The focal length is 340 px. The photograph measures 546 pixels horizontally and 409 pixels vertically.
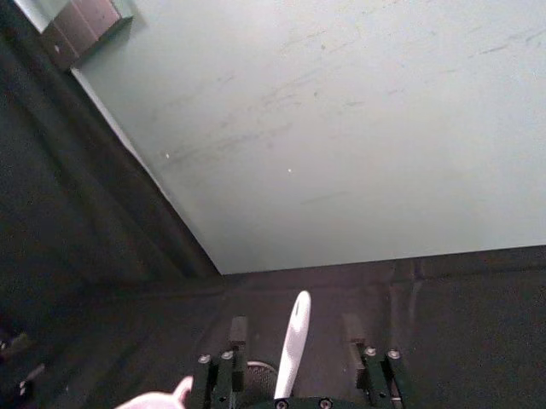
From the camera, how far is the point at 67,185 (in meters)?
0.872

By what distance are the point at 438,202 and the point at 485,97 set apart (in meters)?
0.223

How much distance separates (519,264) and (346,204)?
1.499ft

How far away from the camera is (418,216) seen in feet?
2.398

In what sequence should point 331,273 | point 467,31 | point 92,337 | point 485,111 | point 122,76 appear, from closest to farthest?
point 331,273, point 467,31, point 485,111, point 92,337, point 122,76

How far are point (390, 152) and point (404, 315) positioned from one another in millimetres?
400

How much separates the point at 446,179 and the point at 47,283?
0.978 meters

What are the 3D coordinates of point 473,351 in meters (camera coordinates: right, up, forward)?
(0.178, -0.130, 0.294)

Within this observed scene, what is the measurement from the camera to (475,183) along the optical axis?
64.5 centimetres

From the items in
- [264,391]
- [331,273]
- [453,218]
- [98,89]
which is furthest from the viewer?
[98,89]

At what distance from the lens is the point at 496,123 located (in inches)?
22.58

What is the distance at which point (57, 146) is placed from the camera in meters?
0.850

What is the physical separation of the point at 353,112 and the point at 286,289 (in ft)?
1.233

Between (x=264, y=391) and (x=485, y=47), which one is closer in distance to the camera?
(x=264, y=391)

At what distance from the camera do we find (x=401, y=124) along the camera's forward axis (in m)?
0.634

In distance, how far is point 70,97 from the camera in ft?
2.762

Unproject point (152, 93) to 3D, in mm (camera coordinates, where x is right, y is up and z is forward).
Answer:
(-291, 271, 810)

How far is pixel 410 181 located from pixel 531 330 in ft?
1.440

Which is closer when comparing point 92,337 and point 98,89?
point 92,337

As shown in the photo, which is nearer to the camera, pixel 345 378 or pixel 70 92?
pixel 345 378

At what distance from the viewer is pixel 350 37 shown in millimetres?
581

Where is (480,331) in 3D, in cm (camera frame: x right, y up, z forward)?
(19.0, -11.6, 30.4)

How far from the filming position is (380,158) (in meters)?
0.688
